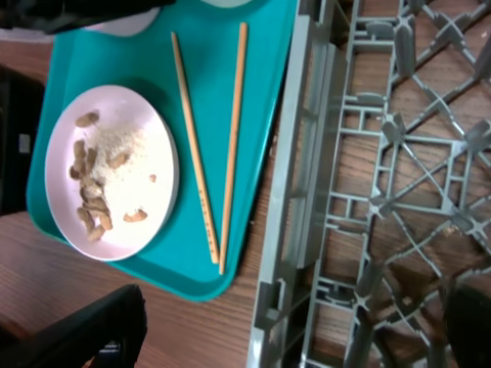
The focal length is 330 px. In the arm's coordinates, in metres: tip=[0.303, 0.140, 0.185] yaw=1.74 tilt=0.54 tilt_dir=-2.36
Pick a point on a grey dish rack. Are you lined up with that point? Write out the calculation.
Grey dish rack: at (322, 102)
Where the gripper would land: (369, 229)
Offset right in the image ≈ -0.028 m
Offset up in the image ≈ 0.092 m
Image right, in the arm's axes = (cos(yaw), sin(yaw)) = (cos(1.74), sin(1.74)) = (-0.168, 0.986)
Image up, in the arm's axes = (-sin(yaw), cos(yaw)) = (-0.986, -0.168)
Move = offset right × image right + offset up × image up = -0.028 × (-0.168, 0.986) + 0.092 × (-0.986, -0.168) = (-0.086, -0.043) m
Target = tip + move = (0.303, 0.140) + (-0.086, -0.043) = (0.217, 0.097) m
Distance to move = √((-0.086)² + (-0.043)²) = 0.096 m
Lined up (within 0.02 m)? 0.096 ≥ 0.02, so no
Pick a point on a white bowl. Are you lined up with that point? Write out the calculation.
White bowl: at (127, 111)
Where the gripper would land: (369, 229)
Offset right in the image ≈ -0.263 m
Offset up in the image ≈ 0.113 m
Image right, in the arm's axes = (cos(yaw), sin(yaw)) = (cos(1.74), sin(1.74)) = (-0.168, 0.986)
Image up, in the arm's axes = (-sin(yaw), cos(yaw)) = (-0.986, -0.168)
Move = offset right × image right + offset up × image up = -0.263 × (-0.168, 0.986) + 0.113 × (-0.986, -0.168) = (-0.067, -0.278) m
Target = tip + move = (0.303, 0.140) + (-0.067, -0.278) = (0.236, -0.138) m
Distance to move = √((-0.067)² + (-0.278)²) = 0.286 m
Lined up (within 0.02 m)? 0.286 ≥ 0.02, so no
